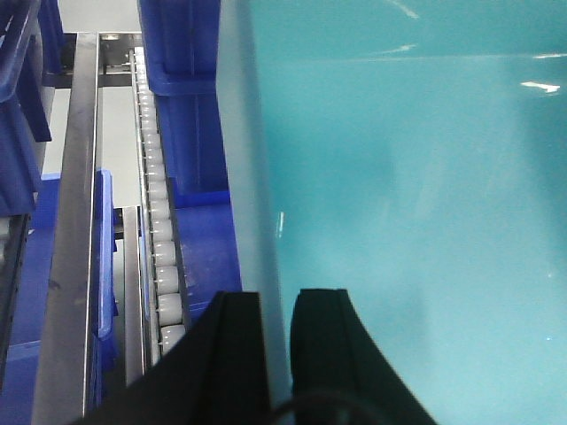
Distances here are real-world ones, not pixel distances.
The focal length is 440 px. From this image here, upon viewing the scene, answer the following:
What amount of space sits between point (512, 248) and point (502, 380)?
0.061 m

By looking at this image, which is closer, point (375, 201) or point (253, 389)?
point (253, 389)

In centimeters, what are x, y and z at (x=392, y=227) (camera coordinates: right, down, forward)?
(5.8, 1.7, 21.3)

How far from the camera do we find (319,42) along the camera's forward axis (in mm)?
218

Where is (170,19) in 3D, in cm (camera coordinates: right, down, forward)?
(-9.9, -16.8, 42.3)

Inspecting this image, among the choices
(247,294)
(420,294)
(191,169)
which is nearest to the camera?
(247,294)

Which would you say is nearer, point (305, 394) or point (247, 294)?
point (305, 394)

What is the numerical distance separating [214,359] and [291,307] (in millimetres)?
110

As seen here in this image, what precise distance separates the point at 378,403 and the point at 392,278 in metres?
0.143

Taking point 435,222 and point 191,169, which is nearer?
point 435,222

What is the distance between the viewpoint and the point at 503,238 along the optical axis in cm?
21.5

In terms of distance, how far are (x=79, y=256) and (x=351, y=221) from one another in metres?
0.327

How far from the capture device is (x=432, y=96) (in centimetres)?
22.3

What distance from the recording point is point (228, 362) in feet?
0.273

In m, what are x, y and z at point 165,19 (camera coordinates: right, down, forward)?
(-0.104, -0.166, 0.422)

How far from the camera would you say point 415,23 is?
0.213 metres

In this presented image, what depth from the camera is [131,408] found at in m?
0.066

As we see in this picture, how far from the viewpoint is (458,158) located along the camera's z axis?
0.722 ft

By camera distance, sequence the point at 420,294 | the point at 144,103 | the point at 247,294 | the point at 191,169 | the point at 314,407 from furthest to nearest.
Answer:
the point at 144,103
the point at 191,169
the point at 420,294
the point at 247,294
the point at 314,407

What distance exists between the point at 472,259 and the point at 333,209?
0.232 ft

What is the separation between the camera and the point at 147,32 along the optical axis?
1.399 ft

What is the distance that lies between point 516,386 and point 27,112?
58.8cm

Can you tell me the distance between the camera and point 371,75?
224mm
